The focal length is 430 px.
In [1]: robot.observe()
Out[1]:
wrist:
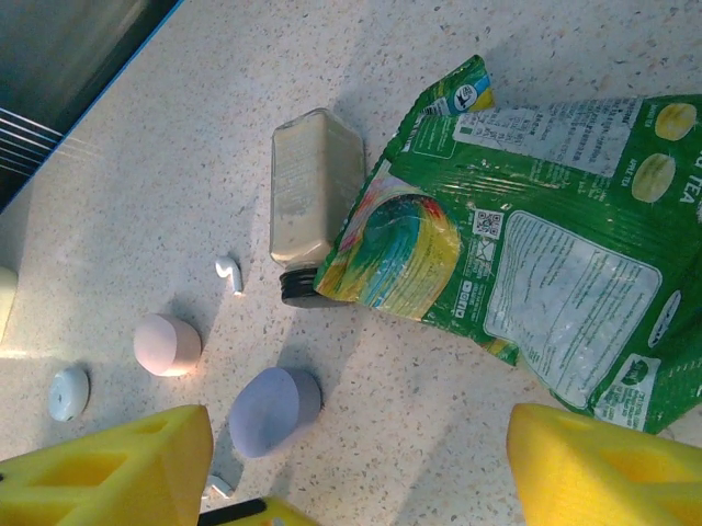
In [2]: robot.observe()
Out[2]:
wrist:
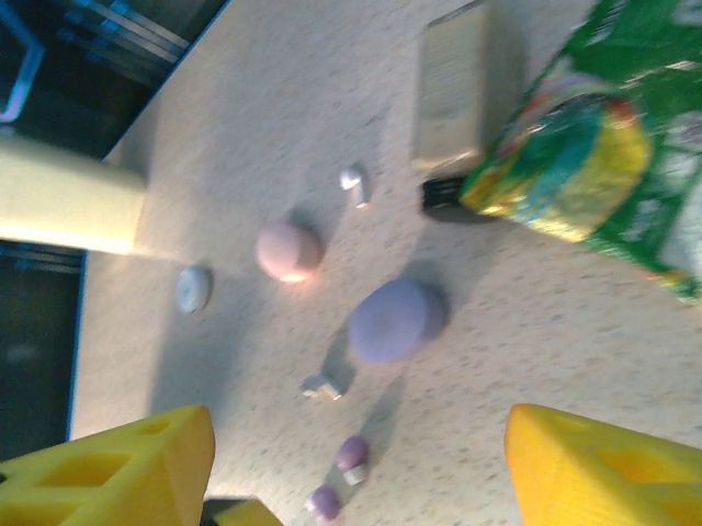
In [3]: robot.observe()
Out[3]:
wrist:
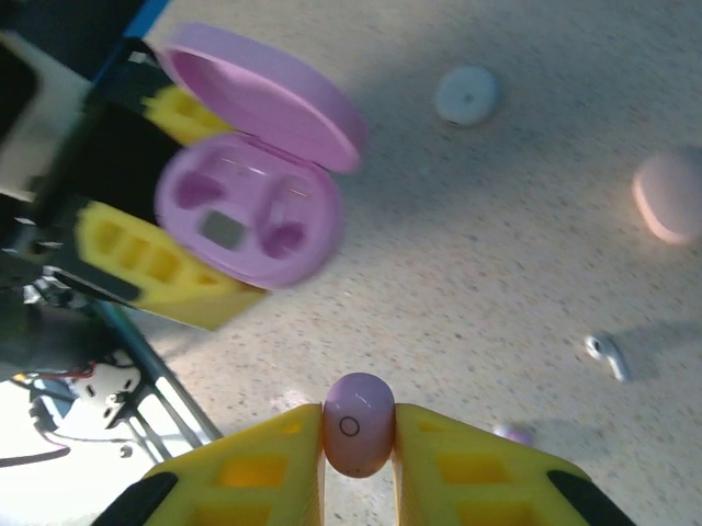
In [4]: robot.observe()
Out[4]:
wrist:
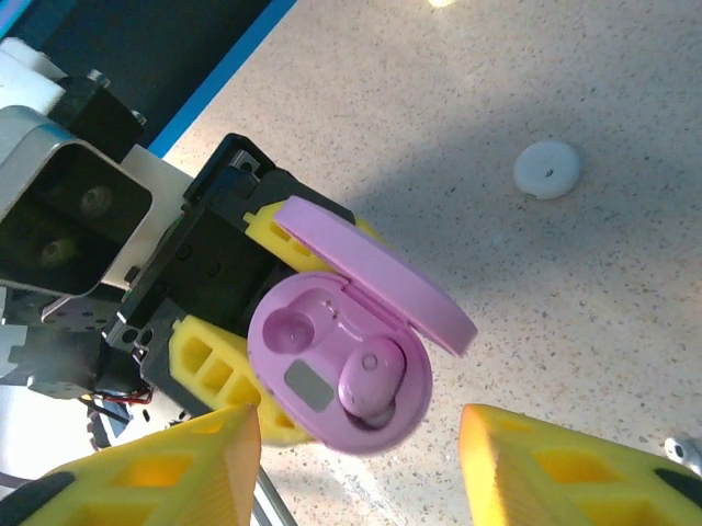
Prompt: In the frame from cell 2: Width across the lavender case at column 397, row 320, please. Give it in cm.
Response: Around 4 cm across.

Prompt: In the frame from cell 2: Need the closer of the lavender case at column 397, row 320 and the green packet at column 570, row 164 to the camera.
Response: The nearer one is the green packet.

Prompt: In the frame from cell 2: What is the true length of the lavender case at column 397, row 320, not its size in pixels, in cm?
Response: Estimated 6 cm.

